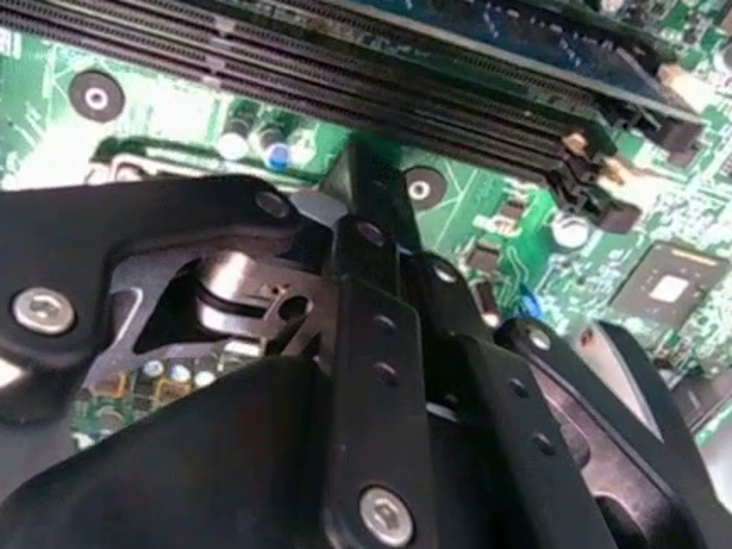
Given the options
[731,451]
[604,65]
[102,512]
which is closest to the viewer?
[102,512]

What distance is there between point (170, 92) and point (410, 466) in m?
0.10

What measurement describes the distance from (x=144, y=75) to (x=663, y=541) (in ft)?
0.41

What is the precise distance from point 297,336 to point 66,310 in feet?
0.14

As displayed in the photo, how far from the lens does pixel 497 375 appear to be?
9.9cm

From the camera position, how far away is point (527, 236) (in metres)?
0.17

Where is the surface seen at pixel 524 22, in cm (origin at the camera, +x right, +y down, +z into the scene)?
(2.8, -4.5, 11.9)

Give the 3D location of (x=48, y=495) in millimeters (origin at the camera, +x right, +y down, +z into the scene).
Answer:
(-29, 20, 60)

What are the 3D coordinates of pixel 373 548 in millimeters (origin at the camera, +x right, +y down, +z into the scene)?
(1, 25, 63)

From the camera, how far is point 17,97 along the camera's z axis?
0.452ft

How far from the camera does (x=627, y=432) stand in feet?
0.36

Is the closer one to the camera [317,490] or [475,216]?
[317,490]

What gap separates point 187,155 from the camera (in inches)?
5.86

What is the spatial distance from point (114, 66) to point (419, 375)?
0.09 metres

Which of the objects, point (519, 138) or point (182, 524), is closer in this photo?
point (182, 524)

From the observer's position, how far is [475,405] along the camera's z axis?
96 millimetres

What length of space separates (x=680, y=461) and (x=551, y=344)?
1.08 inches

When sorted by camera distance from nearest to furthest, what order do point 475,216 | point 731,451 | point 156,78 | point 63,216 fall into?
point 63,216 → point 156,78 → point 475,216 → point 731,451

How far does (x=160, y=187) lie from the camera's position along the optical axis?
101mm

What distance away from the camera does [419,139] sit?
0.14 m

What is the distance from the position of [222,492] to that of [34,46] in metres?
0.11

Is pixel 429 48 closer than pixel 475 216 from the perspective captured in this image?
Yes

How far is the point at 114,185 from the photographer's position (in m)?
0.10
